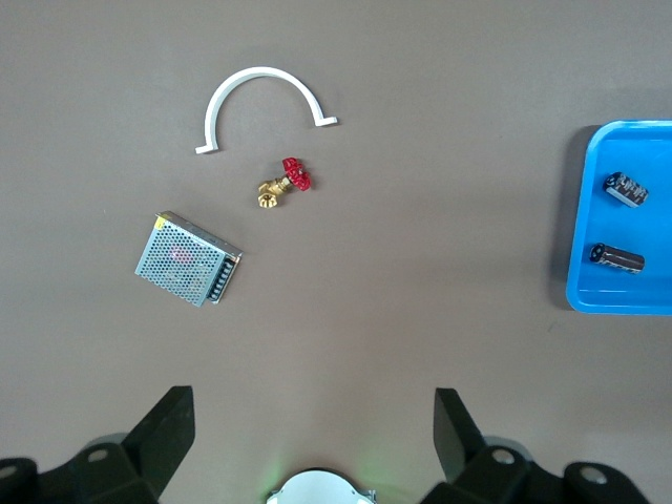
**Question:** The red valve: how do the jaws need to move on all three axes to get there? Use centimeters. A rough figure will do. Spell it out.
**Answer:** four centimetres to the left; thirteen centimetres up; forty centimetres forward

